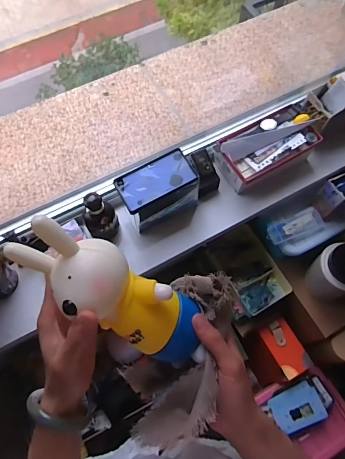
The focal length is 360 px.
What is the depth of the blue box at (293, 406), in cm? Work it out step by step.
Endpoints: (268, 416), (325, 388)
Real size ≈ 15.3 cm
Size in the image = √((325 − 268)² + (416 − 388)²) = 64 px
Distance from the camera = focal length × real size / size in the image = 360 × 15.3 / 64 = 86.1 cm
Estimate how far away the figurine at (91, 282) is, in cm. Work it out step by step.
Endpoints: (31, 227), (204, 352)
Real size ≈ 20.3 cm
Size in the image = √((204 − 31)² + (352 − 227)²) = 213 px
Distance from the camera = focal length × real size / size in the image = 360 × 20.3 / 213 = 34.3 cm
